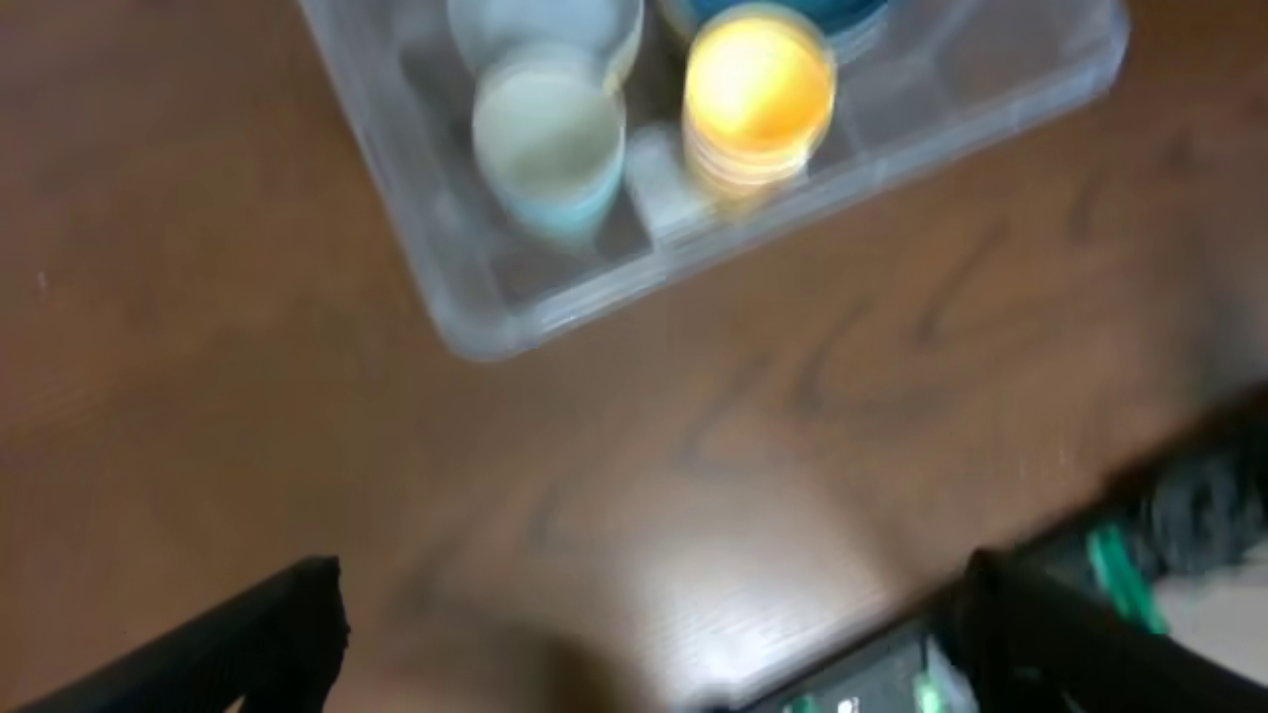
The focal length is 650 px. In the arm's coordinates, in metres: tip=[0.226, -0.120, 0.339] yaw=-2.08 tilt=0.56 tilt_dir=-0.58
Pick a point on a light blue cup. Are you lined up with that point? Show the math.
Light blue cup: at (547, 121)
Spot straight below the gripper: (613, 457)
Error right in the image ≈ -0.038 m
Error up in the image ≈ 0.177 m
Image right, in the arm's axes = (cos(yaw), sin(yaw)) = (cos(-2.08), sin(-2.08)) = (-0.487, -0.873)
Image up, in the arm's axes = (-sin(yaw), cos(yaw)) = (0.873, -0.487)
Move = error right × image right + error up × image up = -0.038 × (-0.487, -0.873) + 0.177 × (0.873, -0.487) = (0.173, -0.053) m
Target = tip + move = (0.226, -0.120) + (0.173, -0.053) = (0.399, -0.173) m
Length of the move = √(0.173² + (-0.053)²) = 0.181 m
Lined up (within 0.02 m)? 0.181 ≥ 0.02, so no
